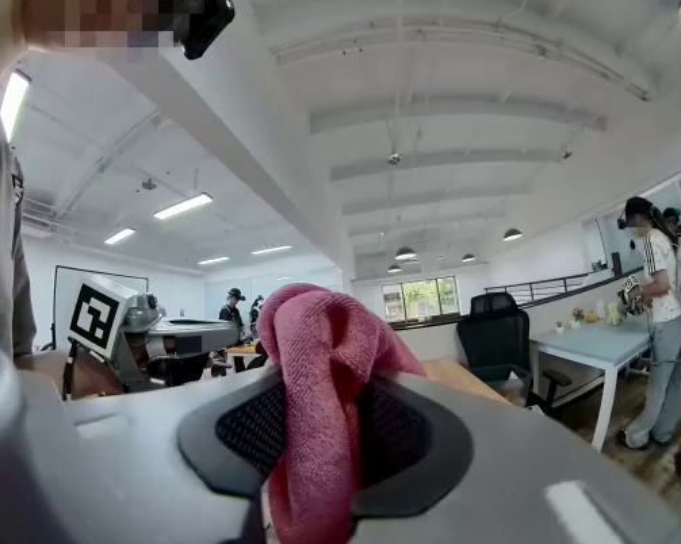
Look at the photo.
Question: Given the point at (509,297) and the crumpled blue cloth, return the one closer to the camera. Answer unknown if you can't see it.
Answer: unknown

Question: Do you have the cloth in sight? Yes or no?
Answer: Yes

